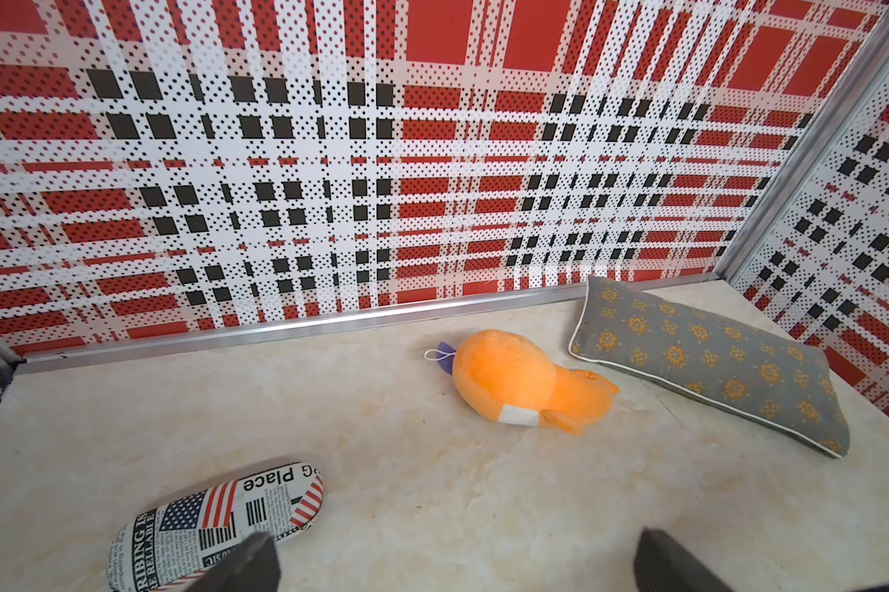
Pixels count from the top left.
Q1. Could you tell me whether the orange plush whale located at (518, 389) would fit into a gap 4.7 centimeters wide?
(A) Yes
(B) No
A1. B

